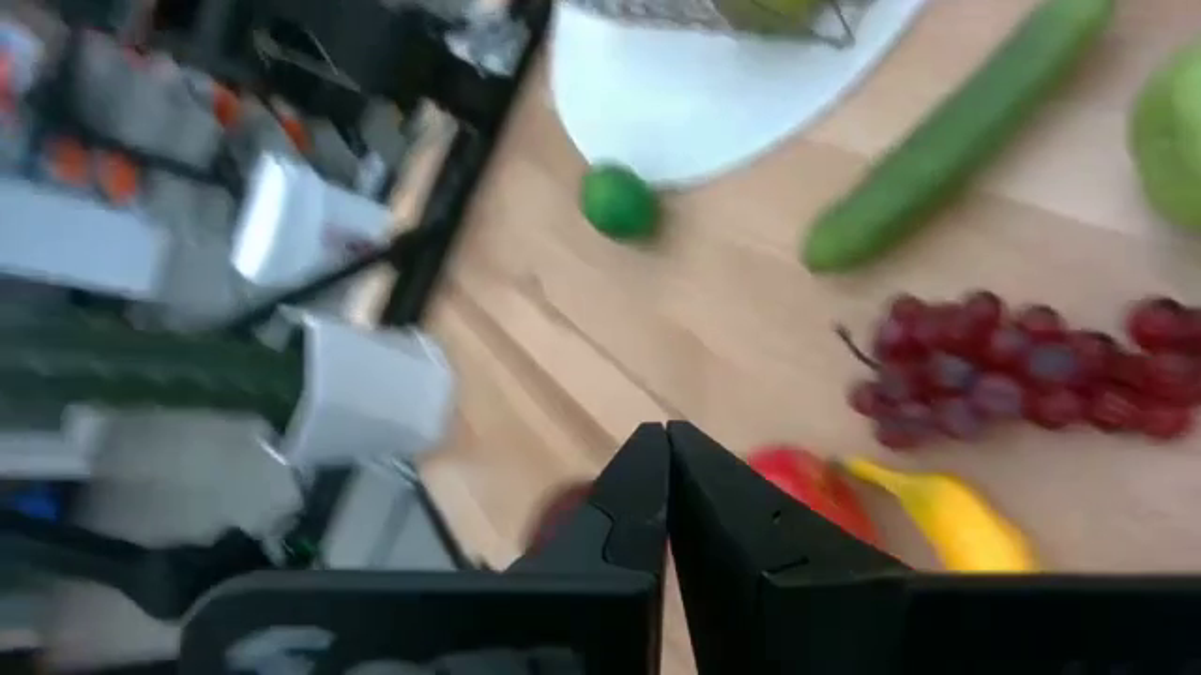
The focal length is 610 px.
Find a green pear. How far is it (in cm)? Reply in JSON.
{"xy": [1166, 120], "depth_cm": 20.7}
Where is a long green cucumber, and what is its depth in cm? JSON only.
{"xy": [927, 167], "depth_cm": 28.1}
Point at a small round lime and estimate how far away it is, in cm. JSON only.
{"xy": [620, 203], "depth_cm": 41.6}
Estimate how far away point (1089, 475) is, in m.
0.244
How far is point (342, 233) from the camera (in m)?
2.210
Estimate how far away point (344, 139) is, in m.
2.870
